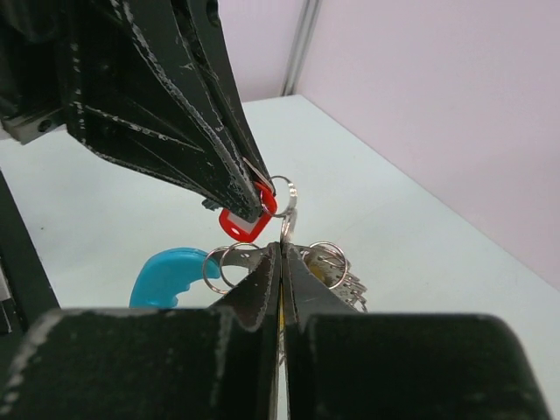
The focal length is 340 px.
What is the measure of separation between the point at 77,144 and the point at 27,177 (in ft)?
0.339

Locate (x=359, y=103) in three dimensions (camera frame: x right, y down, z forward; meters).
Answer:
(0.182, -0.261, 0.824)

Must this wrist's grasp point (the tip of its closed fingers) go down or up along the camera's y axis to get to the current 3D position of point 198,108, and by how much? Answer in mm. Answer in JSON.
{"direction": "up", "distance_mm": 55}

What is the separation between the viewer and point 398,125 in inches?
30.20

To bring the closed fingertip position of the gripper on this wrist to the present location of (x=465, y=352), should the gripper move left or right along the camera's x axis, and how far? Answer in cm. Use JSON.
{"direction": "right", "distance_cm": 1.8}

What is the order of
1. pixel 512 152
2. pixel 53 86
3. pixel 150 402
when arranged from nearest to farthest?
1. pixel 150 402
2. pixel 53 86
3. pixel 512 152

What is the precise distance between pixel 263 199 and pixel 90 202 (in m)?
0.442

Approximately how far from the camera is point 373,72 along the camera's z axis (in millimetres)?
769

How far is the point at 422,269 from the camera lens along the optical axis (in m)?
0.581

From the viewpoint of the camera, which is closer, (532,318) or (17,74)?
(17,74)

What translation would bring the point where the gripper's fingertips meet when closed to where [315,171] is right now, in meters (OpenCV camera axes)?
(0.066, -0.101, 0.554)

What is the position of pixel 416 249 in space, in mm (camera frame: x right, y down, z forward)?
(236, 68, 610)

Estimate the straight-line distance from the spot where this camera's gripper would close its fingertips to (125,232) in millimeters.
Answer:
397

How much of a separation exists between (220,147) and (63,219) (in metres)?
0.436

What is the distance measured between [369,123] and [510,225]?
1.219ft

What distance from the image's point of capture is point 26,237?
0.436 m

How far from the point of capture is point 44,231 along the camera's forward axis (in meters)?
0.448

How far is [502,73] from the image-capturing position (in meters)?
0.590

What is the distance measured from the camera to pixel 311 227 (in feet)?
1.907

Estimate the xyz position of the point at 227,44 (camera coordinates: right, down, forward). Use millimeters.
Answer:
(-127, -374, 759)

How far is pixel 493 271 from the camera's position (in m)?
0.623

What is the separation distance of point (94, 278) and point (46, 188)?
0.184m

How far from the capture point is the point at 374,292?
1.695ft

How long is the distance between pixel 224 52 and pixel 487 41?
0.640 m

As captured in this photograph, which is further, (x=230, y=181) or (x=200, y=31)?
(x=230, y=181)

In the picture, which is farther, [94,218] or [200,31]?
[94,218]

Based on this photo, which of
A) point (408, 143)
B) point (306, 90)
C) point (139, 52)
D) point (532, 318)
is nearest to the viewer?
point (139, 52)
